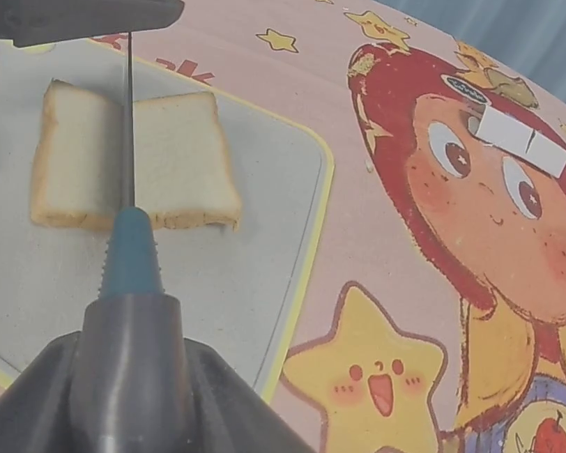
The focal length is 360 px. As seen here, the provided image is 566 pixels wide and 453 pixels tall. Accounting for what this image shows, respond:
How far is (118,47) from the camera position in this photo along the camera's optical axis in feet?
0.701

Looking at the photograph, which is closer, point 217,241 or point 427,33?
point 217,241

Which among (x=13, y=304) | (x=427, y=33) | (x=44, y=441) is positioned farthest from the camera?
(x=427, y=33)

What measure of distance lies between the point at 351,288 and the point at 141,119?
0.133 m

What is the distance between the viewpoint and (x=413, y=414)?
0.543 feet

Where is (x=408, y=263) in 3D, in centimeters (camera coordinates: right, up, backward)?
(6.9, -2.1, -21.0)

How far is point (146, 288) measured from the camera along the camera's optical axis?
2.78 inches

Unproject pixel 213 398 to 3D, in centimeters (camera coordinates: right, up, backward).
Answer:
(-1.2, -3.6, -7.3)

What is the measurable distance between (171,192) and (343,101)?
171 millimetres

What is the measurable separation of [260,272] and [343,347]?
0.050 m

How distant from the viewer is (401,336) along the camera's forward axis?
18.4 centimetres

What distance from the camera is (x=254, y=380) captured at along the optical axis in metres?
0.141

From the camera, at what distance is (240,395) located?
7.4 cm

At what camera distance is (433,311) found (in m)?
0.199

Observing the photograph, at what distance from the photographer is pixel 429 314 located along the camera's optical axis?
0.197 meters

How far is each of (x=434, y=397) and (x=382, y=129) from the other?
0.579 ft

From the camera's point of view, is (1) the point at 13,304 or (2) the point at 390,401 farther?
(2) the point at 390,401

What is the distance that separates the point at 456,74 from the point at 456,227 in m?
0.241

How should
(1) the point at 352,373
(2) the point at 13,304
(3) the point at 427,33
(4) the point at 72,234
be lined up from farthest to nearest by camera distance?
(3) the point at 427,33 → (1) the point at 352,373 → (4) the point at 72,234 → (2) the point at 13,304

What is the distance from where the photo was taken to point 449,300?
208 mm

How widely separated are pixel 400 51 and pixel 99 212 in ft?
1.180

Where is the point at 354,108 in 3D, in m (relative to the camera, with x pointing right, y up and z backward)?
(0.057, 0.085, -0.273)

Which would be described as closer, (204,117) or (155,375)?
(155,375)
